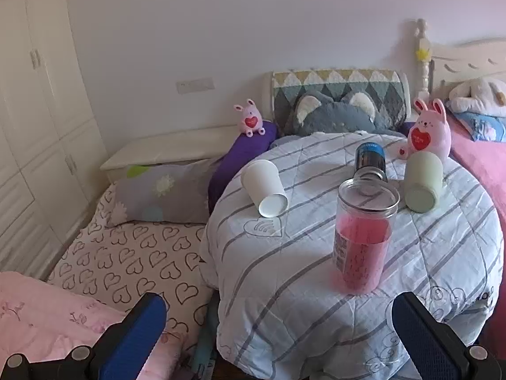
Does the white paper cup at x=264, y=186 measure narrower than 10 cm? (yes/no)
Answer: Yes.
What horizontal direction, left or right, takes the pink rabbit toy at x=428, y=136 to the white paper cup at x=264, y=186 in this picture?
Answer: Left.
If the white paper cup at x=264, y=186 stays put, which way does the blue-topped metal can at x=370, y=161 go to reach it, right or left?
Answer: Left.
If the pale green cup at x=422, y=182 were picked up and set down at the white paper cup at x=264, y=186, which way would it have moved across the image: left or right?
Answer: Left.
